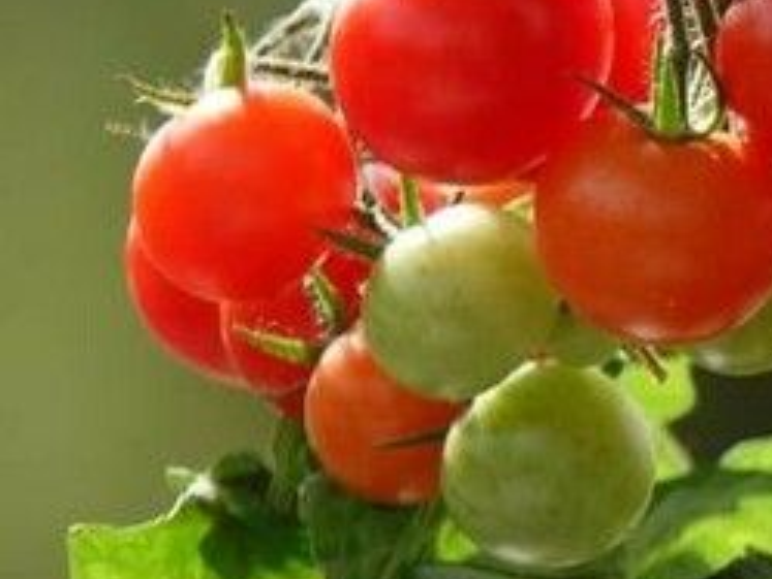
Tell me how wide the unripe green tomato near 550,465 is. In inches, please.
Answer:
0.8
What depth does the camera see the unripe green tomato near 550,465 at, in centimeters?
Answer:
52.6
